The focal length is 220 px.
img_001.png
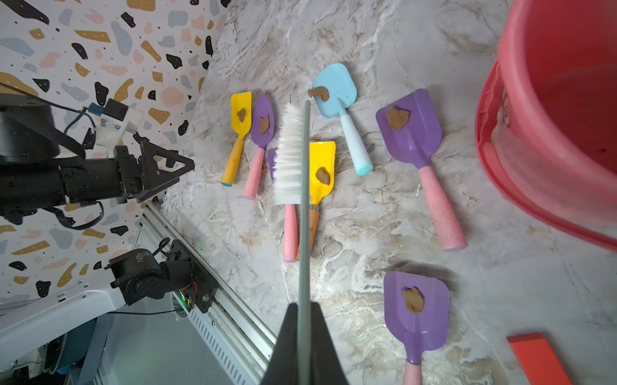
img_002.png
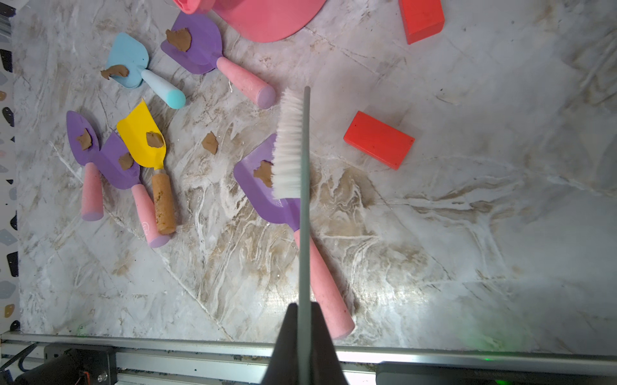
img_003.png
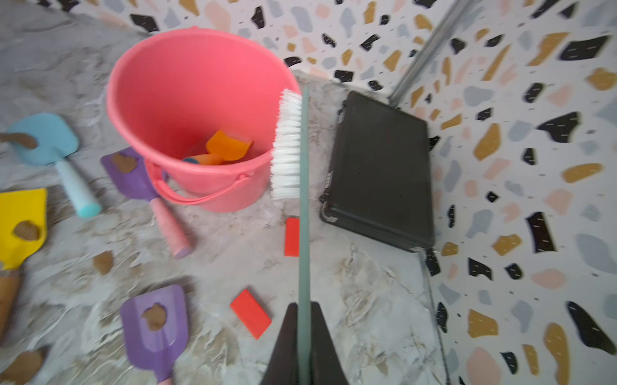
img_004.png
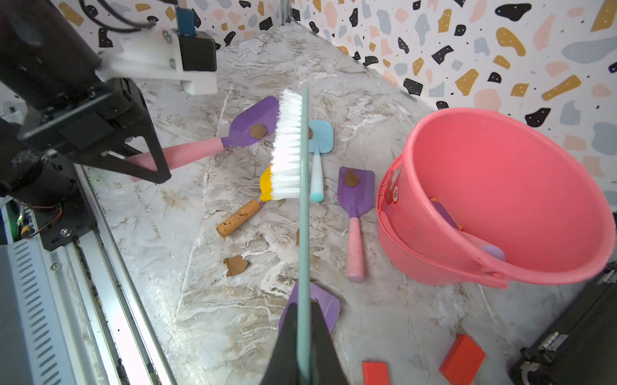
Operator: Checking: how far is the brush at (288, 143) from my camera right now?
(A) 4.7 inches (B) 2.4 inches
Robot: (A)
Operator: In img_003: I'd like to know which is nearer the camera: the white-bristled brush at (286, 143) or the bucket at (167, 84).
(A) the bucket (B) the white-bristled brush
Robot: (B)
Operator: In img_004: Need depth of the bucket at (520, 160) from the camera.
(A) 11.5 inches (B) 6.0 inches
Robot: (A)
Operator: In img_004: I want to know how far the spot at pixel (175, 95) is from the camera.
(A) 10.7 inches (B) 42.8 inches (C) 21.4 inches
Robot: (C)
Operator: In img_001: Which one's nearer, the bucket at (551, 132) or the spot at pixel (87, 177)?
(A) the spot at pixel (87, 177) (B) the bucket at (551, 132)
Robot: (B)
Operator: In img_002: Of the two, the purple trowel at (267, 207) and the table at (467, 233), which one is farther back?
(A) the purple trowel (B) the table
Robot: (A)
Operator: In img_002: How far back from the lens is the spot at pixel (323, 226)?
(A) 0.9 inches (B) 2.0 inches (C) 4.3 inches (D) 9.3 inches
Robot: (D)
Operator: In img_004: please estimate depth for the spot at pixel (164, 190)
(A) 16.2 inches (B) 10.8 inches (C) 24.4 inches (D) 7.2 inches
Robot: (A)
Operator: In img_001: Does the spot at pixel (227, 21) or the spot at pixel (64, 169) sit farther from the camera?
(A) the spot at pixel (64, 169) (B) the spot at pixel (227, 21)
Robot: (B)
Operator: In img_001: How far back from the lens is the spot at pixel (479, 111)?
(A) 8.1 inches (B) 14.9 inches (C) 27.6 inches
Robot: (A)
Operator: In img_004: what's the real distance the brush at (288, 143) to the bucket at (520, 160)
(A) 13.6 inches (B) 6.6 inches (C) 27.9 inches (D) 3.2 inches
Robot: (A)
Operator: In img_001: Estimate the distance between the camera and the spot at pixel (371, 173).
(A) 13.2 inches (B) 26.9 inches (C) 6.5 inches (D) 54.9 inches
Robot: (A)
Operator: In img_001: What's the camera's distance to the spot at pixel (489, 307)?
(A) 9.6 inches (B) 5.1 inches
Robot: (A)
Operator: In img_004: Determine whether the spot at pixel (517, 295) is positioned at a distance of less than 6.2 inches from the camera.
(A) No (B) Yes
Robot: (A)
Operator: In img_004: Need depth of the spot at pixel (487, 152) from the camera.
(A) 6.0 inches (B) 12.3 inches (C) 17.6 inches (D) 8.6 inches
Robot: (B)
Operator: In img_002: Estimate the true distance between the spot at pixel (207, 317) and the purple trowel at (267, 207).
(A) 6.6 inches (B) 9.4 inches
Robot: (A)
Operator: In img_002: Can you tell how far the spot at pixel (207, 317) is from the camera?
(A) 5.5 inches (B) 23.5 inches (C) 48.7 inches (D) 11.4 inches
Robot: (D)
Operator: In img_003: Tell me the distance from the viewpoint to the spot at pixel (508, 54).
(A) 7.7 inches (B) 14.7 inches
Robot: (B)
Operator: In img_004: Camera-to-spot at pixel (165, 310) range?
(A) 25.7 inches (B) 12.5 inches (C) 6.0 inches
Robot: (B)
